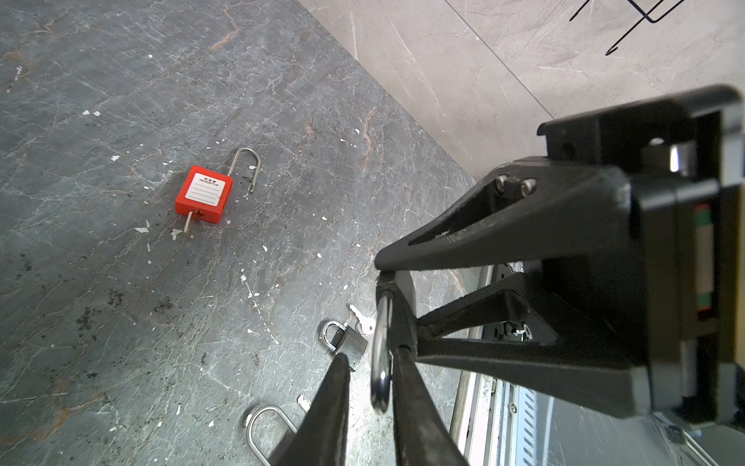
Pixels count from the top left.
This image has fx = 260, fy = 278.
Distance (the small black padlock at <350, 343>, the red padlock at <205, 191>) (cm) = 20
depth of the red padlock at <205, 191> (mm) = 259
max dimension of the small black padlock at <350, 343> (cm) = 5
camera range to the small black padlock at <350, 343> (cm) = 27
